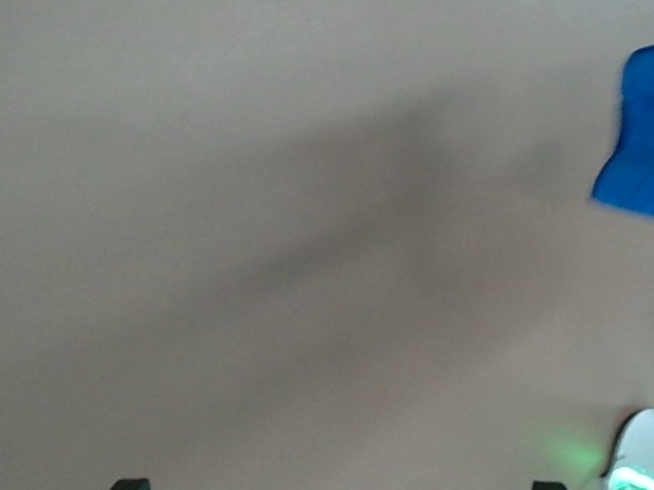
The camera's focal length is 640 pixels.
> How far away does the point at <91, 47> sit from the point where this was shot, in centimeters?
47.4 cm
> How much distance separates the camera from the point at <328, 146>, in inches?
23.4 in
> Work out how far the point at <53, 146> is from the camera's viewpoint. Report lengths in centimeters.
46.5 cm
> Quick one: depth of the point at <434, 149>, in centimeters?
66.7 cm
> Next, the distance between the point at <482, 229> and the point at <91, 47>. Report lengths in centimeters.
43.9 cm
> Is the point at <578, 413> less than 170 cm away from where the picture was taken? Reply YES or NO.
YES
